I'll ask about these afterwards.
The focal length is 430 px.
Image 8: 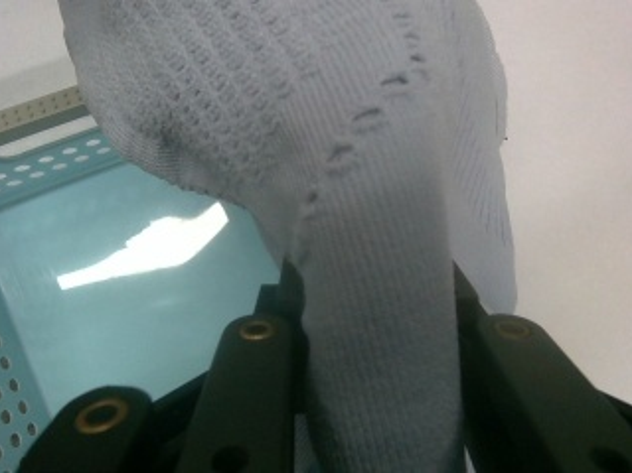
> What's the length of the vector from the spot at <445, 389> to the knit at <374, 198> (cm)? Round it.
Approx. 3 cm.
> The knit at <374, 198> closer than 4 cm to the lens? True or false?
False.
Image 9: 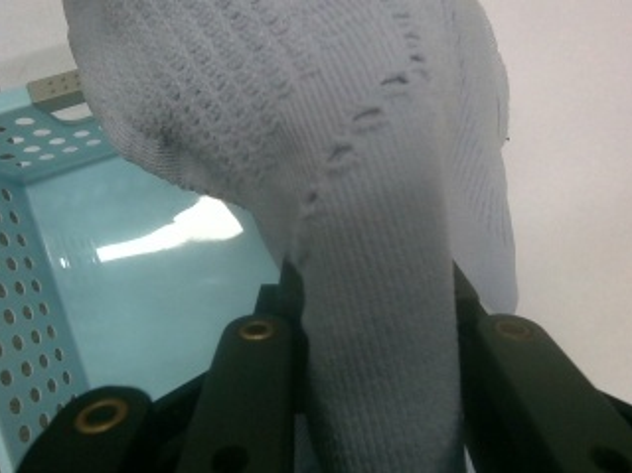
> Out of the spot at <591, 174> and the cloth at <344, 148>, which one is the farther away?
The spot at <591, 174>.
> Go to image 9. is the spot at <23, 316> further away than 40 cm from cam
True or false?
False.
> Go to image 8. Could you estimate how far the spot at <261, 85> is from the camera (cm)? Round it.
Approx. 8 cm.
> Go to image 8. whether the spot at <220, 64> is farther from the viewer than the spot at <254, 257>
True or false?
False.
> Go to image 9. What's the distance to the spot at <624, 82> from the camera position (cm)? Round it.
Approx. 34 cm.
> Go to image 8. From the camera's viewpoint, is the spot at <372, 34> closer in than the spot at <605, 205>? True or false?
True.
